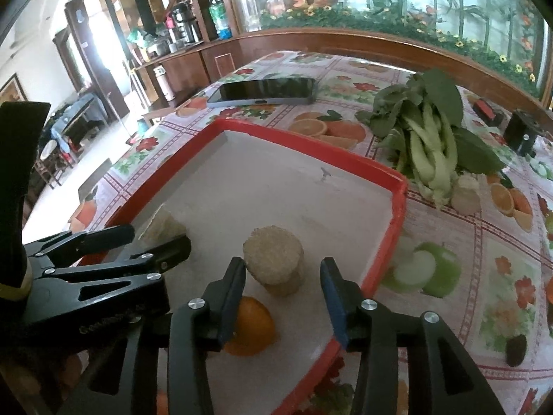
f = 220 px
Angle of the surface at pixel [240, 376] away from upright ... 89 degrees
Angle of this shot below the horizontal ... 54 degrees
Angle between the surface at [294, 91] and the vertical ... 89 degrees
